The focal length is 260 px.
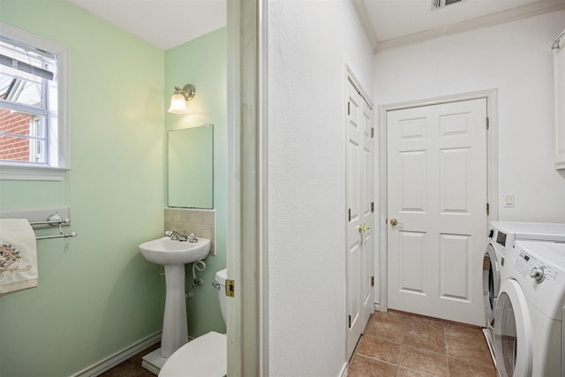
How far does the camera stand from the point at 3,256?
1.34m

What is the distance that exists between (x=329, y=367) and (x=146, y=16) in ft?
8.77

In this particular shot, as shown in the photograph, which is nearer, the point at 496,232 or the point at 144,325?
the point at 496,232

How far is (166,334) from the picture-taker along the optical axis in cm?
203

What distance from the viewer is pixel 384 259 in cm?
263

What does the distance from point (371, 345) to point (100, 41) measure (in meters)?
3.13

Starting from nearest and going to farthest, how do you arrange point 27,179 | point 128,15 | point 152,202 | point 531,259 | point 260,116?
point 260,116, point 531,259, point 27,179, point 128,15, point 152,202

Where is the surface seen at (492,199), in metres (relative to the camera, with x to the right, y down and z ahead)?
(1.78, 0.10, 2.21)

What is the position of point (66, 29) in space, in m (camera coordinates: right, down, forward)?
(-1.47, -1.08, 1.77)

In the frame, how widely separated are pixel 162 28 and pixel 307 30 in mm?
1530

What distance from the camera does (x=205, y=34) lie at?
87.7 inches

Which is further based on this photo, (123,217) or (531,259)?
(123,217)

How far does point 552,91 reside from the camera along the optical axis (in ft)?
6.69

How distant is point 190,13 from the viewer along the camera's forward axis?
195 cm

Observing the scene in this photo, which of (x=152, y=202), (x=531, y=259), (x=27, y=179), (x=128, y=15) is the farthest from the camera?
(x=152, y=202)

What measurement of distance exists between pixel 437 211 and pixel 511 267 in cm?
101

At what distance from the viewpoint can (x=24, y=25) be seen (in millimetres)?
1586

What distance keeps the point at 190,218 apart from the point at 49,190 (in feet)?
3.15

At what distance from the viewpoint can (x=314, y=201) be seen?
4.12 ft

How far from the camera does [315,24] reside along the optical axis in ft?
4.17

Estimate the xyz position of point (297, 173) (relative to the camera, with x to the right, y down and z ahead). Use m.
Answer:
(0.07, -0.06, 1.11)

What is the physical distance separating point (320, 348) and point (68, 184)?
1.91 meters
